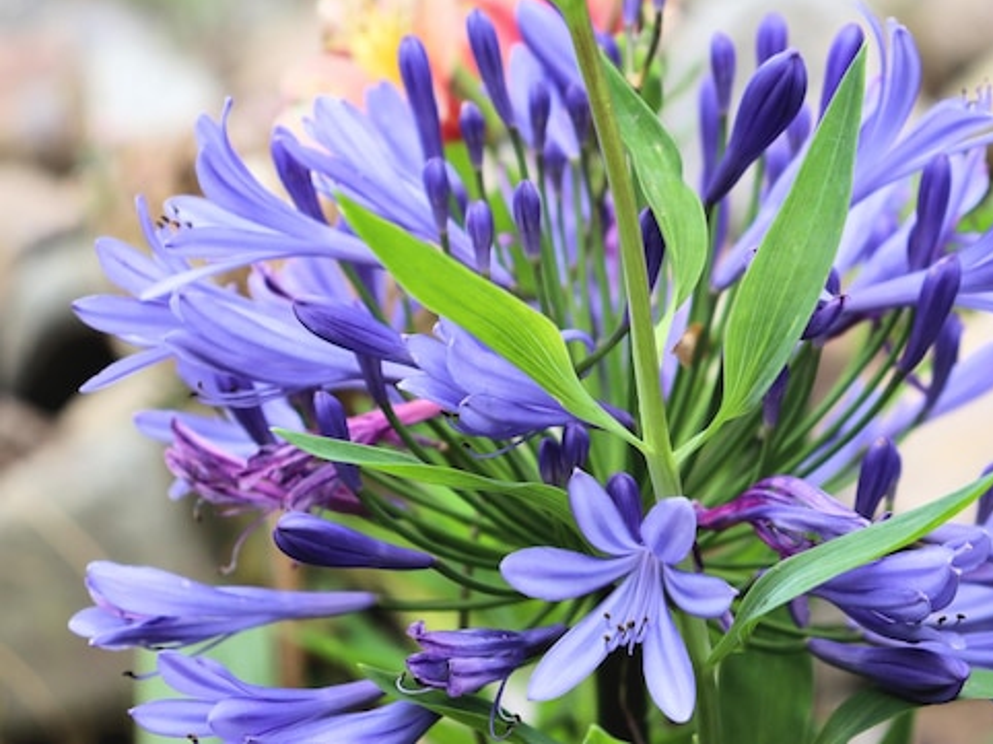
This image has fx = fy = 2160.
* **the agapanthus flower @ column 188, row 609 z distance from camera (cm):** 37.5
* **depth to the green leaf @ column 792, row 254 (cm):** 33.8
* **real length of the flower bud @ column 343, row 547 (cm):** 2.7
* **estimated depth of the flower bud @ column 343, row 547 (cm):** 35.9
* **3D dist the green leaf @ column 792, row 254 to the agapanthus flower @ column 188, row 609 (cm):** 12.4
